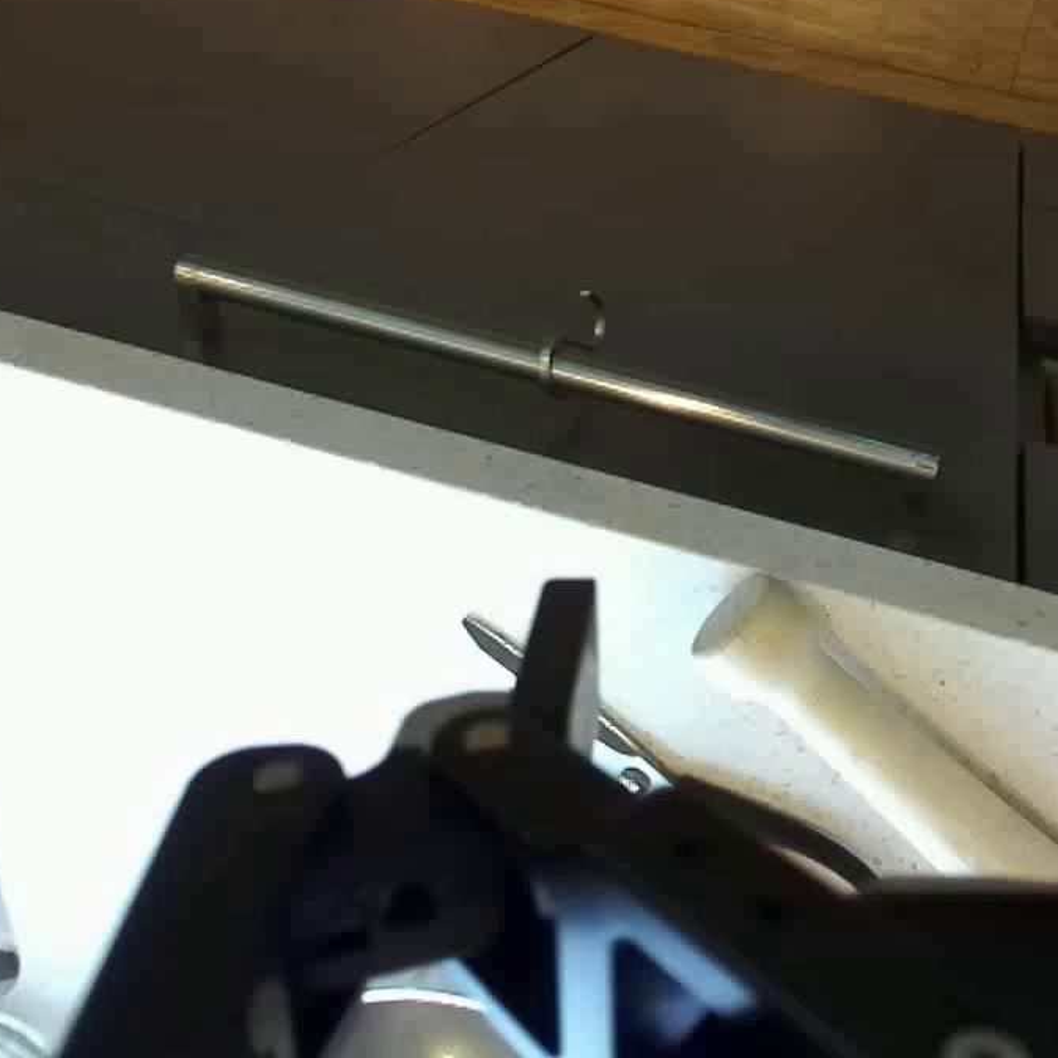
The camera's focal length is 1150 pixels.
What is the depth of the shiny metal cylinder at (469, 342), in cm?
47.0
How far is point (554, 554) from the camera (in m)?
0.418
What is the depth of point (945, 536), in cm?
45.7
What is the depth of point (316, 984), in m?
0.105
